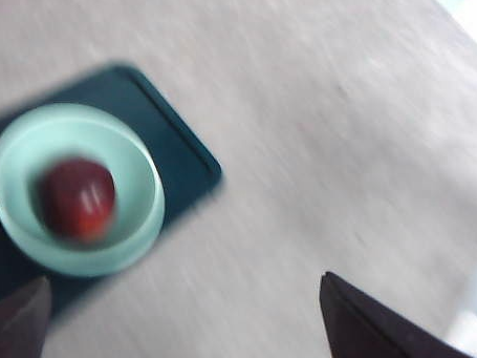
Is the target, the bowl @ (17, 206), left or right of where the fingers are?
Answer: I'd say left.
How far ahead of the fingertips is the bowl @ (17, 206), measured along the gripper's pointing direction?
Answer: Approx. 227 millimeters.
